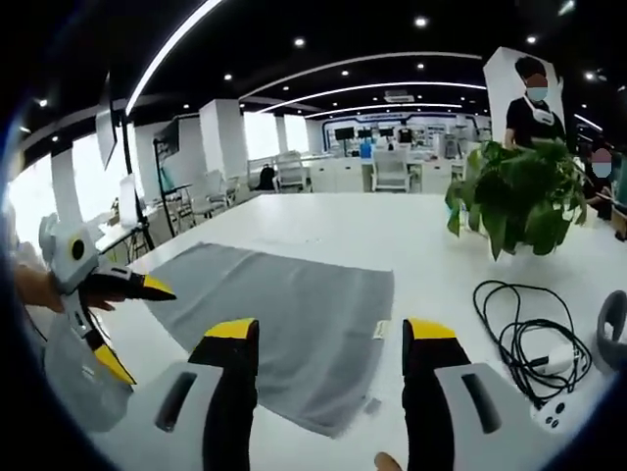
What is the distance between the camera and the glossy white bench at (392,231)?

~61.8 cm

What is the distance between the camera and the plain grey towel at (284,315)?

~34.7 cm

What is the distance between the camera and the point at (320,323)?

~32.4 cm

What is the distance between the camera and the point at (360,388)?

~20.4 cm

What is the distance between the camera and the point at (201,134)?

~438.3 cm

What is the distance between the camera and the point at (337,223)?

~73.3 cm

